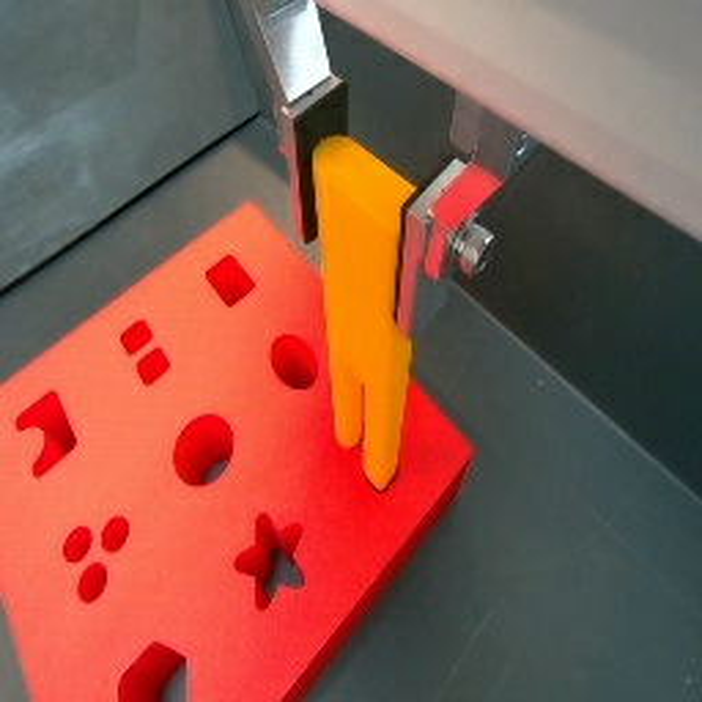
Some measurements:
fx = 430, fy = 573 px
Q: How far is the spot at pixel (168, 423) from me, looking through this camera?
A: 10 in.
Q: Estimate the distance between the camera and the spot at pixel (541, 612).
A: 10 in.
Q: Which is nearest the camera out of the spot at pixel (267, 160) and the spot at pixel (278, 357)?
A: The spot at pixel (278, 357).
Q: Is the spot at pixel (20, 69) less than 32 in away from where the picture was taken? Reply YES or NO.
A: YES.
Q: Which of these two is further from the camera: the spot at pixel (330, 237), the spot at pixel (423, 212)?
A: The spot at pixel (330, 237).
